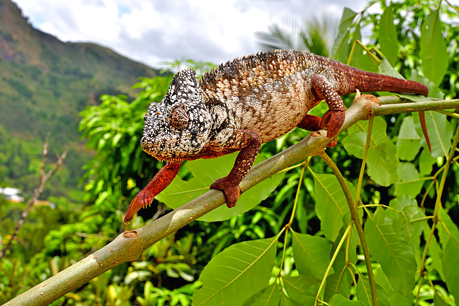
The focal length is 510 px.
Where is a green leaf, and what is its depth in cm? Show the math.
Pixel: (208, 178)
Edges: (155, 197), (278, 183)
Span in pixels = sqrt((278 - 155)^2 + (197 - 183)^2) = 124 px
Physical span ≈ 10.8 cm
Distance = focal length * physical span / span in pixels = 510 * 10.8 / 124 = 44.4 cm
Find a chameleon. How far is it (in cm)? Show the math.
Pixel: (248, 112)
Edges: (144, 148), (422, 84)
Span in pixels = sqrt((422 - 144)^2 + (148 - 84)^2) = 285 px
Physical span ≈ 20.3 cm
Distance = focal length * physical span / span in pixels = 510 * 20.3 / 285 = 36.3 cm
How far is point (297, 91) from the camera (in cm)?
37.9
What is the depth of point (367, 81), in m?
0.441
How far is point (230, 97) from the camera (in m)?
0.360
